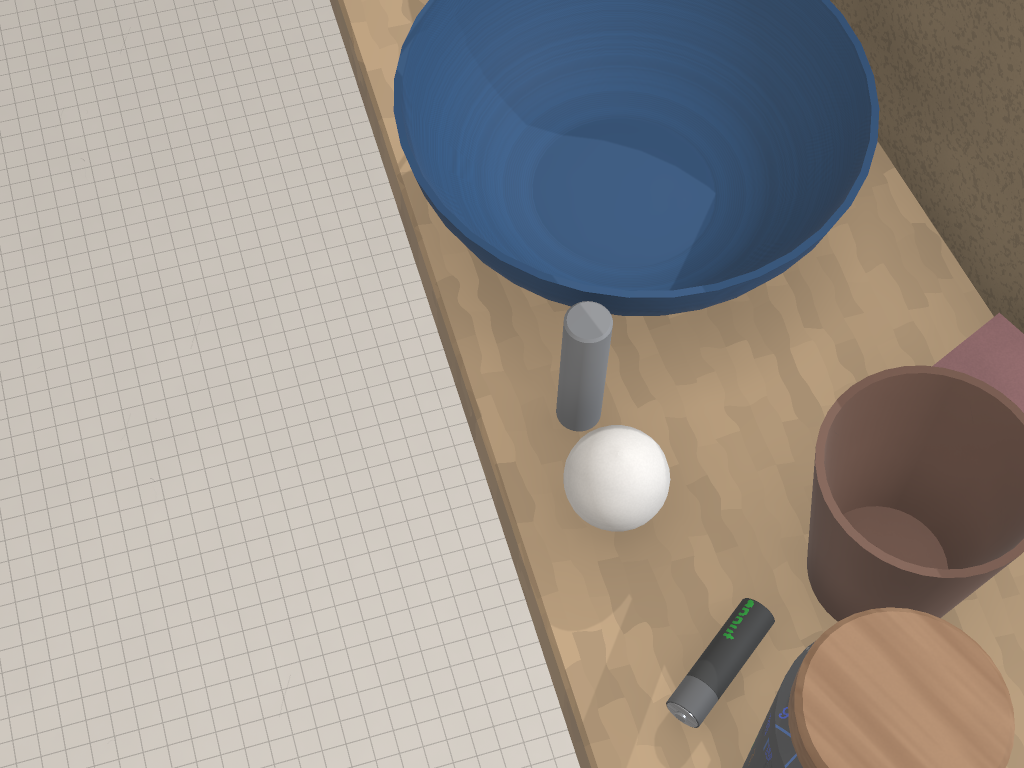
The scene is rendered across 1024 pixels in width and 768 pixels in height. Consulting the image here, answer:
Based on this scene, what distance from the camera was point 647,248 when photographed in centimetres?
69.4

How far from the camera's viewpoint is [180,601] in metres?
1.37

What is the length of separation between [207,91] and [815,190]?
1068mm

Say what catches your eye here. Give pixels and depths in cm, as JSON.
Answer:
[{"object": "ball", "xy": [616, 478], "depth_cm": 60.3}, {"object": "cup", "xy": [915, 492], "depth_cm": 62.4}]

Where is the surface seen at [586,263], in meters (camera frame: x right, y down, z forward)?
(0.031, -0.050, 0.689)

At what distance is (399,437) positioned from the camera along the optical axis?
144.9 centimetres

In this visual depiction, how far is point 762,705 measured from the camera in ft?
1.97

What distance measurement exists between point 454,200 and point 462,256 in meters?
0.03

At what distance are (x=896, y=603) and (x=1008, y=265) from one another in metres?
0.17

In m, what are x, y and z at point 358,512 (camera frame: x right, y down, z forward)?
(-0.130, 0.109, 1.413)

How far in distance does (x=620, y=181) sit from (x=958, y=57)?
0.487ft

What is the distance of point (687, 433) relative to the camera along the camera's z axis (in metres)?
0.66

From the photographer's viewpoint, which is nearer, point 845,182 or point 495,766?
point 845,182

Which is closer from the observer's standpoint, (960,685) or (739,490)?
(960,685)

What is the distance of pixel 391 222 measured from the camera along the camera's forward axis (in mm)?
1561

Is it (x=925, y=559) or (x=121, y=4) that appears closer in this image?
(x=925, y=559)

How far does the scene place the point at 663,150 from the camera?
71.9 centimetres

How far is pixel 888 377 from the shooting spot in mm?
571
